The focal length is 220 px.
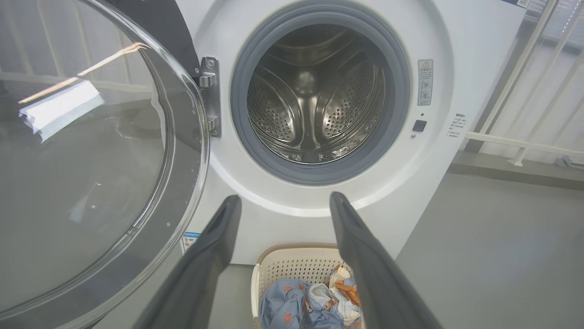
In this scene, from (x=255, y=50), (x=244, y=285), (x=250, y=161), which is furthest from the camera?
(x=244, y=285)

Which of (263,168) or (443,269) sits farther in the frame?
(443,269)

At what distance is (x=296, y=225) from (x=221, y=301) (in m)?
0.253

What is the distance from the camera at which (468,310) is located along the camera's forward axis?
1.898 feet

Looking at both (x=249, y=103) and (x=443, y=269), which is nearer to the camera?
(x=249, y=103)

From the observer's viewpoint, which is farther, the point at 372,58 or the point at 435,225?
the point at 435,225

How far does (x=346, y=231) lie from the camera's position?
0.303ft

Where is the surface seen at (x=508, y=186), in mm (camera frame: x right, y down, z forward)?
(1191, 155, 1196)

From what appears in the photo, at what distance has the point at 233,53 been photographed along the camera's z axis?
35.6 centimetres

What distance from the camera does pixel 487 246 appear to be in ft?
2.582

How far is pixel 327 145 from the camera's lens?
18.73 inches

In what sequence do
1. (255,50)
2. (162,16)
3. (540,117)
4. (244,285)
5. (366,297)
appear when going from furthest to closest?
(540,117) → (244,285) → (255,50) → (162,16) → (366,297)

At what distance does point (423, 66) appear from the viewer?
0.375m

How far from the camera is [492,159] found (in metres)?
1.306

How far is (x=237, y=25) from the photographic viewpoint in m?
0.337

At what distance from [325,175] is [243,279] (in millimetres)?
354

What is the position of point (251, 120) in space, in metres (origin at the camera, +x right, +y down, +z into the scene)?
(-0.073, -0.069, 0.417)

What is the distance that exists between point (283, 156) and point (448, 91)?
0.322 metres

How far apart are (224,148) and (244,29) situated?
0.211 metres

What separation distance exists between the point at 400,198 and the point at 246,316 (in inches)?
17.24

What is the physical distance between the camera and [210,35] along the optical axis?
0.340 m

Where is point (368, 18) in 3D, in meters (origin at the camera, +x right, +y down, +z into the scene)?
(0.117, -0.209, 0.336)

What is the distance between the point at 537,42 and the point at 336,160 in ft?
4.132
